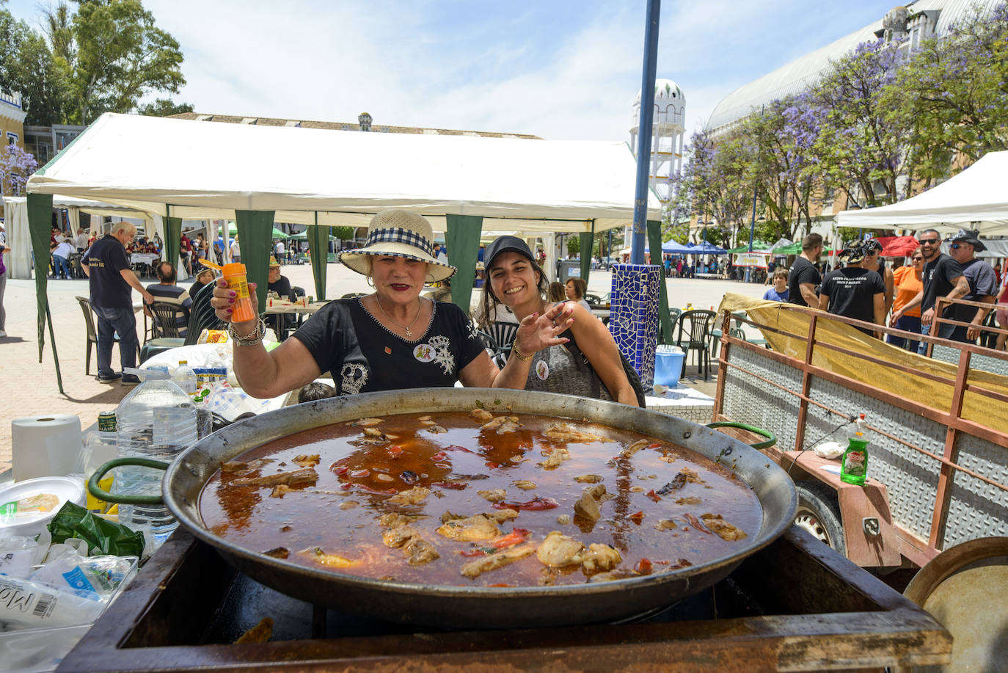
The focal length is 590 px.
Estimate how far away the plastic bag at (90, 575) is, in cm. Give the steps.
Endpoints: (29, 577), (132, 577)
Actual span ≈ 27.5 cm
Apparent span = 132 − 29 = 103 px
Depth = focal length × actual span / apparent span = 590 × 27.5 / 103 = 157.5 cm
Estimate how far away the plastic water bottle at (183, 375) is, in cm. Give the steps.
Endpoints: (177, 367), (195, 392)
Actual span ≈ 18.4 cm
Apparent span = √((195 − 177)² + (392 − 367)²) = 31 px
Depth = focal length × actual span / apparent span = 590 × 18.4 / 31 = 350.2 cm
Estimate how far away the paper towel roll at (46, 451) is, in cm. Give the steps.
Endpoints: (11, 446), (81, 446)
Actual span ≈ 29.1 cm
Apparent span = 81 − 11 = 70 px
Depth = focal length × actual span / apparent span = 590 × 29.1 / 70 = 245.3 cm
